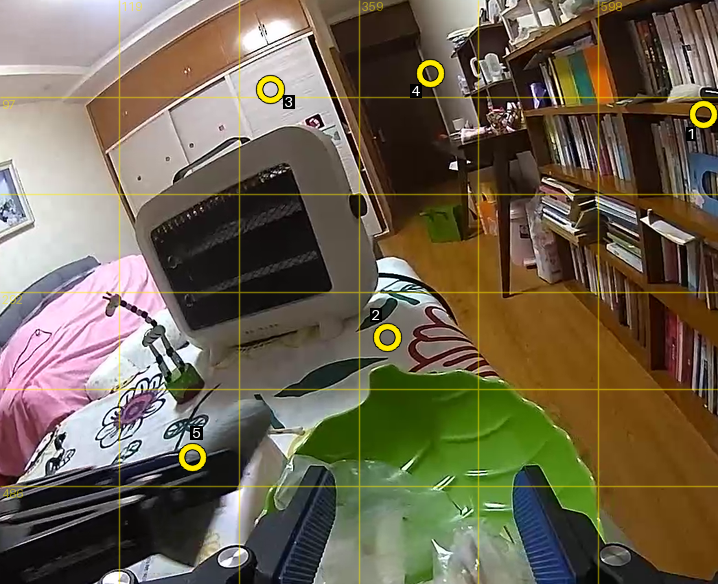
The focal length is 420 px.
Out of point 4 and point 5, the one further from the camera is point 4.
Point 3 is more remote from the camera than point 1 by 2.88 meters.
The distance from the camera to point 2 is 0.42 meters.
